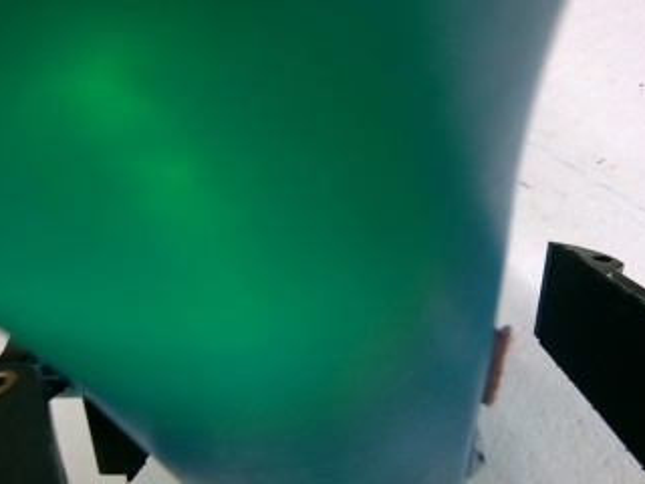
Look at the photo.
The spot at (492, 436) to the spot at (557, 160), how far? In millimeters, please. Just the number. 143
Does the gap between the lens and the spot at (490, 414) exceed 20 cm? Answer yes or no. no
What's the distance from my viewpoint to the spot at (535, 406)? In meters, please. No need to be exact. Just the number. 0.15
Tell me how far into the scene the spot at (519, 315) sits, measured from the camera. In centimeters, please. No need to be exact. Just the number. 17
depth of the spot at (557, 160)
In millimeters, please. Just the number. 217
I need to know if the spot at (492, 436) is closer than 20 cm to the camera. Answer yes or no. yes
